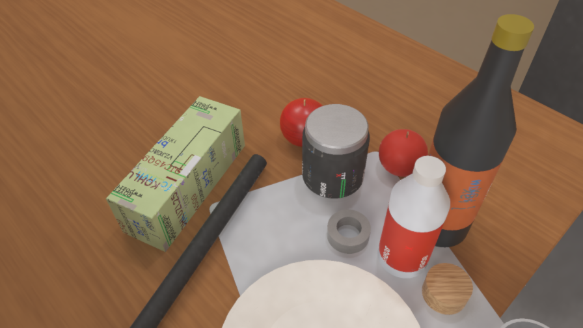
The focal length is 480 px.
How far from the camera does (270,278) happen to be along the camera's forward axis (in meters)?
0.569

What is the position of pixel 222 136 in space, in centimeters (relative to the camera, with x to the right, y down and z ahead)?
(-9.4, -3.8, 65.2)

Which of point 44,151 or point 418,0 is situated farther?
point 418,0

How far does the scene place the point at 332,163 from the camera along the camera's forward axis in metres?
0.603

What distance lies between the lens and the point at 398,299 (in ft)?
1.802

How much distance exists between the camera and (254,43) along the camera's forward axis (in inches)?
35.82

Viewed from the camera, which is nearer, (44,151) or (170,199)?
(170,199)

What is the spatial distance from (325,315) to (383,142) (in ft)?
0.824

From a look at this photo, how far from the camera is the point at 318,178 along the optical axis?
635 mm

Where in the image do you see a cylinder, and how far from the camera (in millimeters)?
[447,288], 545 millimeters

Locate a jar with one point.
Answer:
(335, 150)

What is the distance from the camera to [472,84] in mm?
463

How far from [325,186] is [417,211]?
172mm

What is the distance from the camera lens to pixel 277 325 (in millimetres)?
543

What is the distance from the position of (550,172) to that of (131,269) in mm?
594

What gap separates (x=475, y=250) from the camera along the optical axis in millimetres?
609

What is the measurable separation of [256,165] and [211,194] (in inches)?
2.92

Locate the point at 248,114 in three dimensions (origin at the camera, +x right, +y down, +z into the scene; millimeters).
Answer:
(-71, -81, 781)

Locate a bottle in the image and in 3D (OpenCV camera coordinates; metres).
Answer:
[479,128], at (0.182, -0.034, 0.463)

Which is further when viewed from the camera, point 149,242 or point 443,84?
point 443,84
